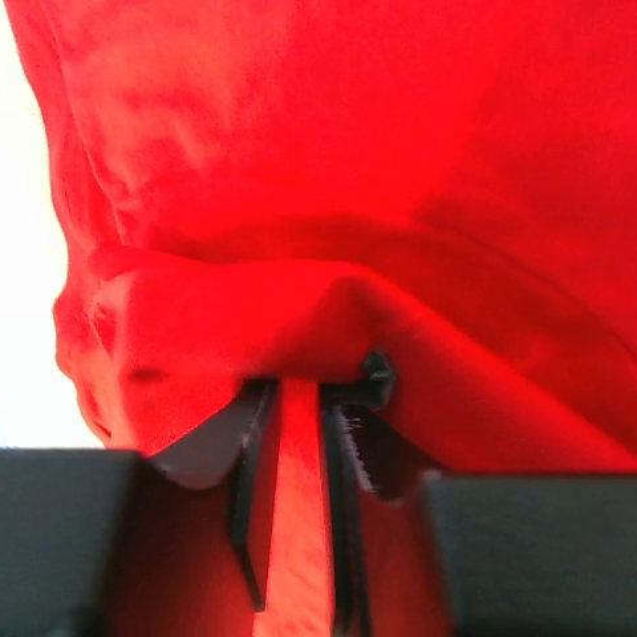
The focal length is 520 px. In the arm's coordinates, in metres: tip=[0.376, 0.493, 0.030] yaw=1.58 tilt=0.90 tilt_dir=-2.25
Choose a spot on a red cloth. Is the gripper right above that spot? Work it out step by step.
Red cloth: pixel (471, 189)
Spot straight below the gripper: (301, 379)
Error right in the image ≈ 0.048 m
Error up in the image ≈ 0.058 m
Image right, in the arm's axes = (cos(yaw), sin(yaw)) = (cos(1.58), sin(1.58)) = (-0.009, 1.000)
Image up, in the arm's axes = (-sin(yaw), cos(yaw)) = (-1.000, -0.009)
Move = error right × image right + error up × image up = 0.048 × (-0.009, 1.000) + 0.058 × (-1.000, -0.009) = (-0.058, 0.047) m
Goal = tip + move = (0.376, 0.493) + (-0.058, 0.047) = (0.318, 0.540) m
Length of the move = √((-0.058)² + 0.047²) = 0.075 m
Lined up (within 0.02 m)? 0.075 ≥ 0.02, so no
